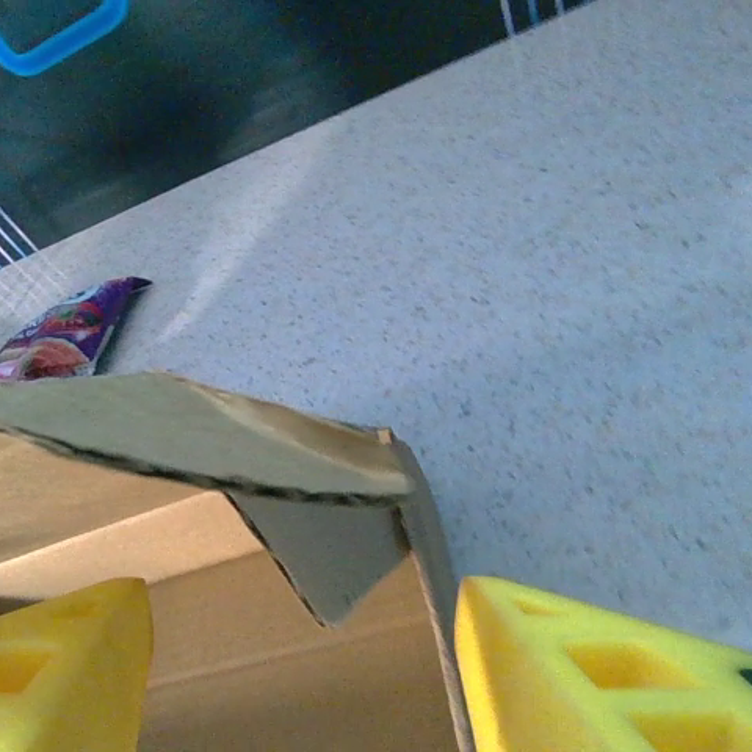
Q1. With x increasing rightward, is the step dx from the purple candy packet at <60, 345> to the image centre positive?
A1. Yes.

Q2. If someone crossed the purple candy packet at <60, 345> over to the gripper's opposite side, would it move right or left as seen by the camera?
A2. Right.

